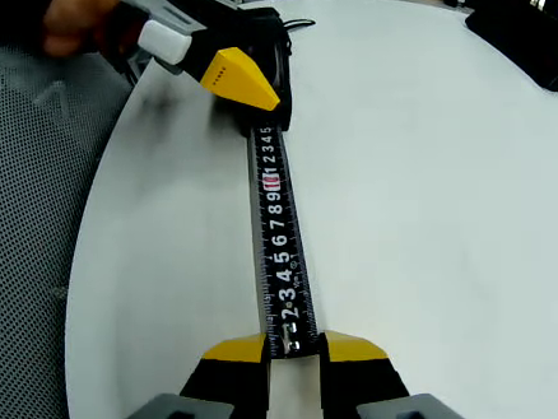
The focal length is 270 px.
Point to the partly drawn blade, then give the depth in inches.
(274,226), 5.6 in

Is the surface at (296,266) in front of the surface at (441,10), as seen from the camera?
Yes.

